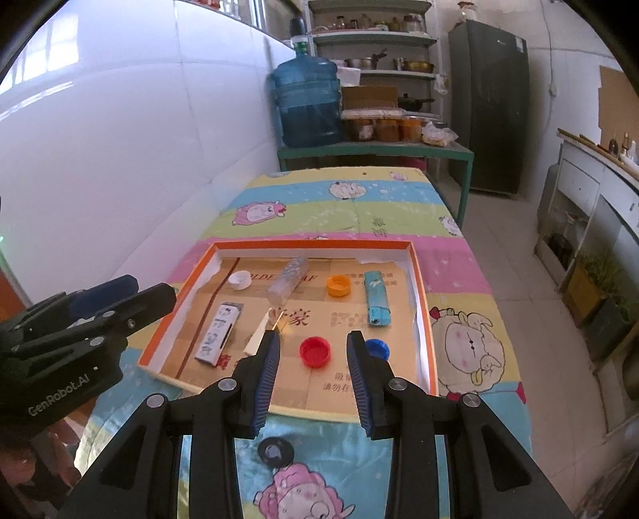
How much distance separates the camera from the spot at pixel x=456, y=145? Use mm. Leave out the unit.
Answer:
836
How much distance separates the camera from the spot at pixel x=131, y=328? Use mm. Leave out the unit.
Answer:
96
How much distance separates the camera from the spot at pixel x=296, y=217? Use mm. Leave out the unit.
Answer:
467
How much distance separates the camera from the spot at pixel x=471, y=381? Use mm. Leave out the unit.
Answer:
191
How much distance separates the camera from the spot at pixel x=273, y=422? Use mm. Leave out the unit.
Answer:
191
